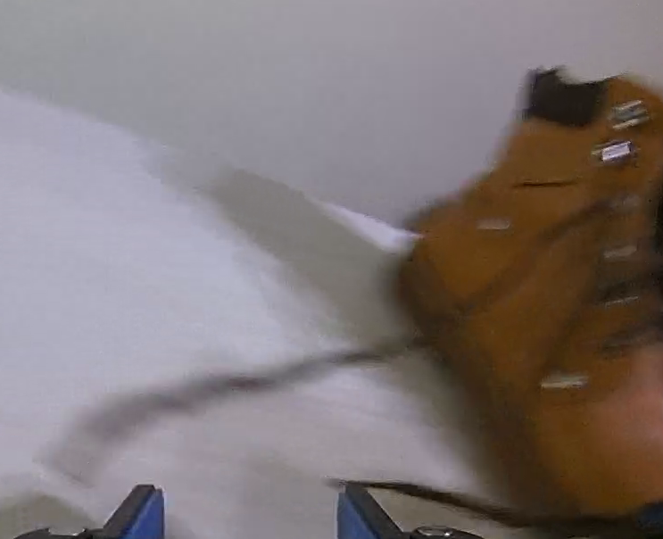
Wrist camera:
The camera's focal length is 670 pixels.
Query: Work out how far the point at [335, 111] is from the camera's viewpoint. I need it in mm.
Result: 1746 millimetres
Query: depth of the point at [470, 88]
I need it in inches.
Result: 72.0 inches
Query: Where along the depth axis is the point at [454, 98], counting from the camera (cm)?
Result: 182.9 centimetres
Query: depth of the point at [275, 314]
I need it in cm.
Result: 31.8 centimetres
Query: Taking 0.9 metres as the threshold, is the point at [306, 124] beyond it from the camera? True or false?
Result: true
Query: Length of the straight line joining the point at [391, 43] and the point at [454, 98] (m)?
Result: 0.265 metres
